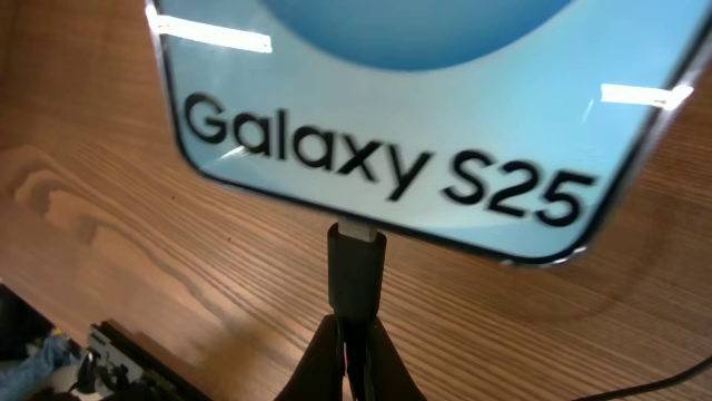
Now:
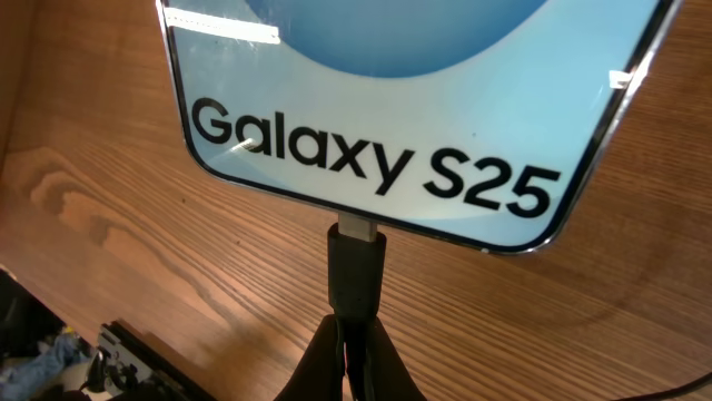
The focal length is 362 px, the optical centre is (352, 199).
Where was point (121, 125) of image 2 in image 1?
[109, 121]
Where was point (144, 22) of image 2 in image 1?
[130, 16]
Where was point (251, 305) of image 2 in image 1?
[244, 302]
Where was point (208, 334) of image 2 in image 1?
[200, 332]
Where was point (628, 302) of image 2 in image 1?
[619, 292]
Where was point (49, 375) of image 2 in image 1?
[38, 378]
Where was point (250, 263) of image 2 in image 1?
[243, 260]
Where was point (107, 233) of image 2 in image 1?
[95, 232]
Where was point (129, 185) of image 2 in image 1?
[118, 183]
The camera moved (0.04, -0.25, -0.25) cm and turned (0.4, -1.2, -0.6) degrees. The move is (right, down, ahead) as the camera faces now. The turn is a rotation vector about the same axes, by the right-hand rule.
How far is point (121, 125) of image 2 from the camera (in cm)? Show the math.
Match in image 1: (109, 121)
Lens distortion: small
With the camera's turn undone = (109, 121) rotated by (-0.4, 1.2, 0.6) degrees = (121, 122)
Shift in y = 122 - 125 = -3 px, too small to triangulate
Depth ≈ 50.7 cm
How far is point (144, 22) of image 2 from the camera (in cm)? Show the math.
Match in image 1: (130, 16)
Lens distortion: small
With the camera's turn undone = (130, 16) rotated by (-0.4, 1.2, 0.6) degrees = (143, 19)
Shift in y = 19 - 22 = -3 px, too small to triangulate
Depth ≈ 49.6 cm
